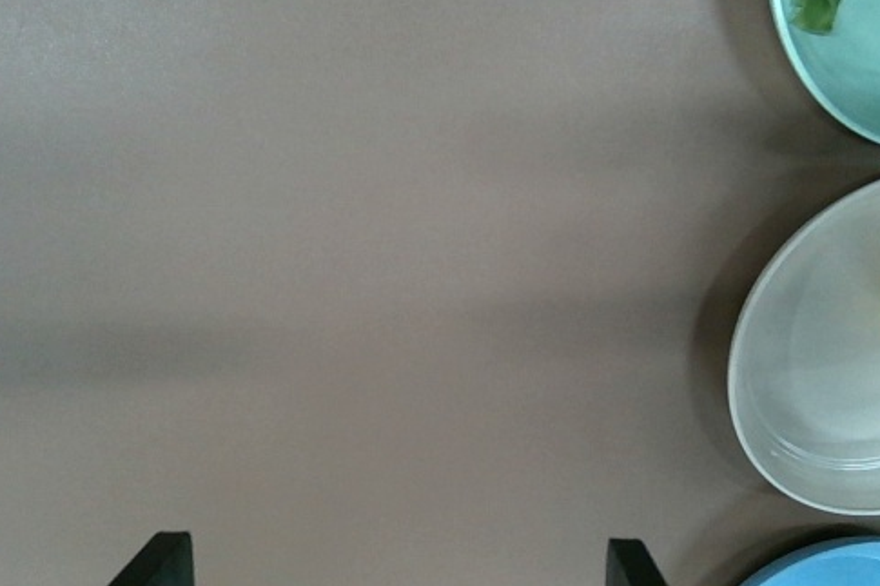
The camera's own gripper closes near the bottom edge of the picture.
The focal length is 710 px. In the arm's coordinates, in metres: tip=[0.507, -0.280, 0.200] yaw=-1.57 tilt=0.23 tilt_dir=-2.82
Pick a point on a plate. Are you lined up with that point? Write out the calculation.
Plate: at (844, 423)
Where the gripper would land: (394, 307)
Error right in the picture ≈ 0.253 m
Error up in the picture ≈ -0.081 m
Picture right, in the arm's axes = (cos(yaw), sin(yaw)) = (cos(-1.57), sin(-1.57)) = (0.001, -1.000)
Picture up, in the arm's axes = (-sin(yaw), cos(yaw)) = (1.000, 0.001)
Move = error right · picture right + error up · picture up = 0.253 · (0.001, -1.000) + (-0.081) · (1.000, 0.001) = (-0.081, -0.253) m
Target = tip + move = (0.507, -0.280) + (-0.081, -0.253) = (0.426, -0.533) m
Length of the move = √((-0.081)² + (-0.253)²) = 0.266 m
Lined up (within 0.02 m)? 0.266 ≥ 0.02, so no
